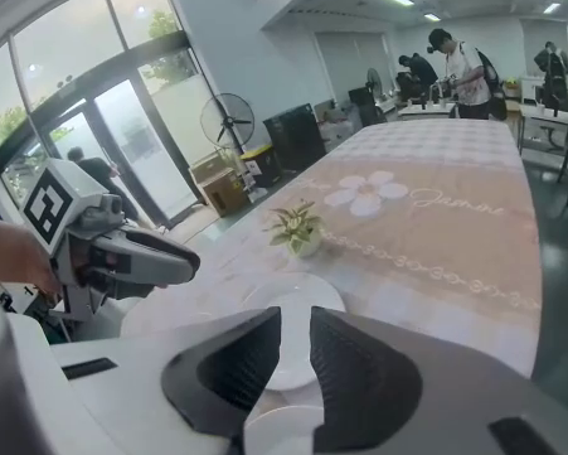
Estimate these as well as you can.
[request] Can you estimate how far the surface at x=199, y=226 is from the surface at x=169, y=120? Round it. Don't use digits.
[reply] One hundred sixty-one centimetres.
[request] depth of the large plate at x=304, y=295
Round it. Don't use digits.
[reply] Twenty-six centimetres.
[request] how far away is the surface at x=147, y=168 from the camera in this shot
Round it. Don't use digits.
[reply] Two hundred thirty-five centimetres.
